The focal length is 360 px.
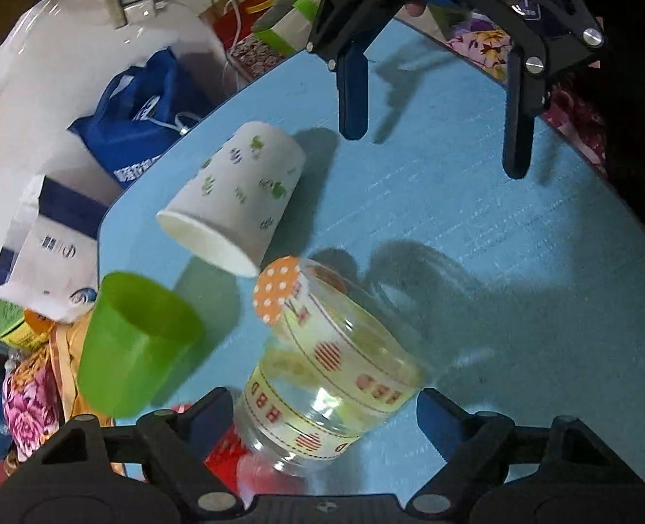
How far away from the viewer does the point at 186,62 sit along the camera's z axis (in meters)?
0.613

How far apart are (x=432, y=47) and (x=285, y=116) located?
135mm

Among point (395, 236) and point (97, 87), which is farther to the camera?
point (97, 87)

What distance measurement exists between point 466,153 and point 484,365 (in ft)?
0.406

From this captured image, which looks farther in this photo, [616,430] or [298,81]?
[298,81]

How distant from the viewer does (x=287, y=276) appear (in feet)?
0.610

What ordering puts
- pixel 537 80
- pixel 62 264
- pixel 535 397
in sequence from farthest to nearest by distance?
pixel 62 264
pixel 535 397
pixel 537 80

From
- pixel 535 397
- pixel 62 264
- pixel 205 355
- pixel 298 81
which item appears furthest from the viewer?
pixel 62 264

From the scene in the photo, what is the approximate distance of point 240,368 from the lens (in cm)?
21.1

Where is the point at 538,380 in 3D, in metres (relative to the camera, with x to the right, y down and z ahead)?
(0.100, 0.051, 0.140)

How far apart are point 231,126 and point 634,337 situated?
34.0cm

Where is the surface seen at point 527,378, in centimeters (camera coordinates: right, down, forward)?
(9.5, 5.1, 14.3)

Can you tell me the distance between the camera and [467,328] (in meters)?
0.165

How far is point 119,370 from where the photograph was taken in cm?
19.1

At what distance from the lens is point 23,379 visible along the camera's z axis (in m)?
0.716

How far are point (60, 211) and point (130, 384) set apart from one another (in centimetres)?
57.1

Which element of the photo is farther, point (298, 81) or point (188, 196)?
point (298, 81)

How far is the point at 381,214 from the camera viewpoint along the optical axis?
210mm

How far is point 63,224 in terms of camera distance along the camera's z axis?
56.6 cm

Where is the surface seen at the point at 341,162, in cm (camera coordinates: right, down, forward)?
(1.3, -6.7, 23.8)

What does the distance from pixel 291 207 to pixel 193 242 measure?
7.1 centimetres

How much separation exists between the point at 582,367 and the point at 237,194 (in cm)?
19.4

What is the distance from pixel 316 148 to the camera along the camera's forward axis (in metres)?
0.253
